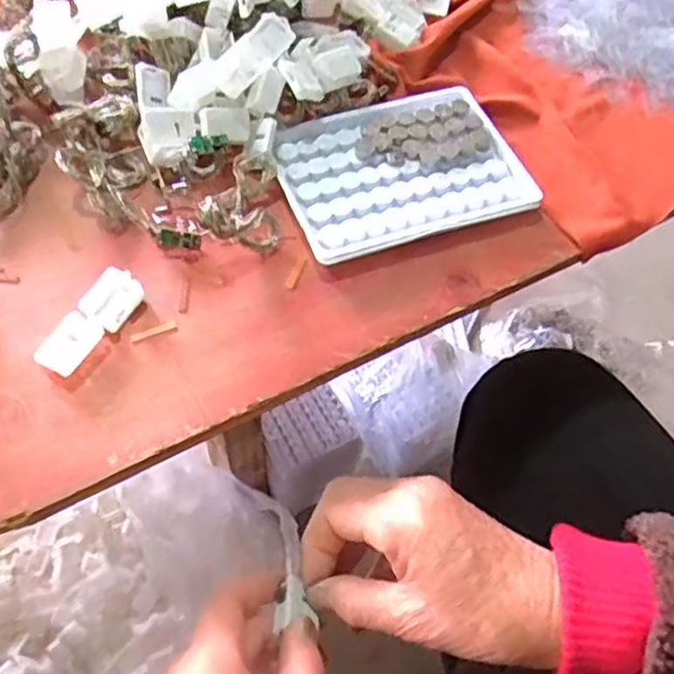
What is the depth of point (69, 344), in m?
0.315
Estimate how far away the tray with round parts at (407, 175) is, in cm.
39.2
